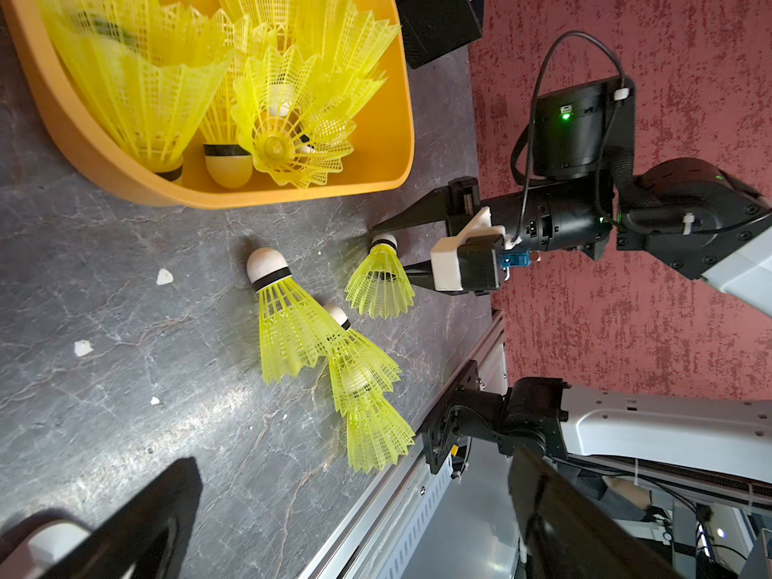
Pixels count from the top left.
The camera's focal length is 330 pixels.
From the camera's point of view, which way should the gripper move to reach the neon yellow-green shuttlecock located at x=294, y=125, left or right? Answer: left
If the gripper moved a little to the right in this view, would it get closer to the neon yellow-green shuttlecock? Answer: no
